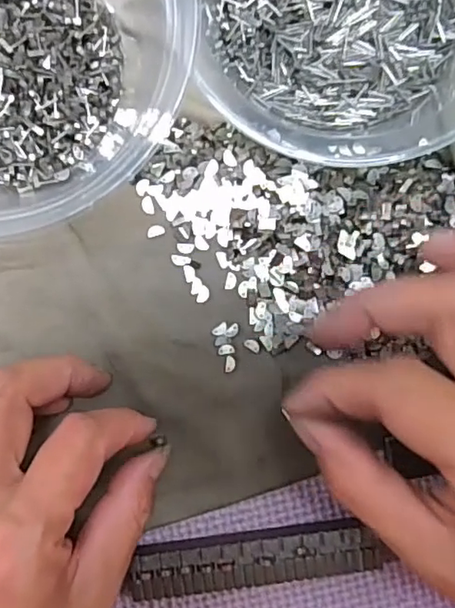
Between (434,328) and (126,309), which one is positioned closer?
(434,328)

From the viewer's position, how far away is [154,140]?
22.7 centimetres

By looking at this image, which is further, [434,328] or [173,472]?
[173,472]

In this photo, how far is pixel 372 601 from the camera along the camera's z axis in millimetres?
247

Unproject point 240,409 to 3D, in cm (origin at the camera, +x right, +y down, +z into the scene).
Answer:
(0.4, 4.2, 23.1)

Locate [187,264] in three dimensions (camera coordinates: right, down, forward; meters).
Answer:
(-0.016, -0.015, 0.226)

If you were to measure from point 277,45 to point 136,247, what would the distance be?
0.091 m

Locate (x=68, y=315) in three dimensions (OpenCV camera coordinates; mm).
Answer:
(-62, 4, 218)

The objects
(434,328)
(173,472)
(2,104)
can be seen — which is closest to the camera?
(434,328)

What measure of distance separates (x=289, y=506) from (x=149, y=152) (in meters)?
0.153

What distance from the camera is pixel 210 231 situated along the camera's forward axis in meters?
0.226

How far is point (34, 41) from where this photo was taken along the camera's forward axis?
0.678 feet

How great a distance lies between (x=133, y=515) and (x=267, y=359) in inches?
3.06

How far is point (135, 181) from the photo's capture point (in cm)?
22.2

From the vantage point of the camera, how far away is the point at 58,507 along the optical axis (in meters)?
0.169

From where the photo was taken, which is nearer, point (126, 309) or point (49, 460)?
point (49, 460)

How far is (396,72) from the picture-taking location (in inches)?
8.60

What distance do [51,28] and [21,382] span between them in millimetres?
132

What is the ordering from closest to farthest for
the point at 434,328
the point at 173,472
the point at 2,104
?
the point at 434,328 → the point at 2,104 → the point at 173,472

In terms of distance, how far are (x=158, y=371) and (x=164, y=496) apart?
0.162 ft

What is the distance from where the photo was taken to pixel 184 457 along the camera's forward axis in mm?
228

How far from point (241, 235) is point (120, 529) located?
4.61 inches

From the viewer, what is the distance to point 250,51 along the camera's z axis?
218 mm
